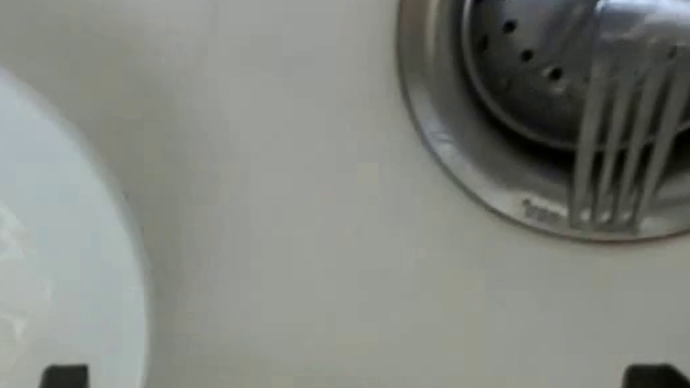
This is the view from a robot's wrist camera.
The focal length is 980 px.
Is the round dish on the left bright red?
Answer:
No, it's white.
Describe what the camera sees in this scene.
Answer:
The view looks down into a pale sink with a round metal drain and strainer at the upper right, and a fork rests over its edge. Part of a white, round dish is visible on the left. Two dark gripper tips show at the bottom corners.
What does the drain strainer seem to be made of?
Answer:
It seems to be made of shiny metal, probably stainless steel.
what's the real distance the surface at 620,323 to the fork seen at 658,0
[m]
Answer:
0.084
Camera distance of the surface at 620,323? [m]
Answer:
0.280
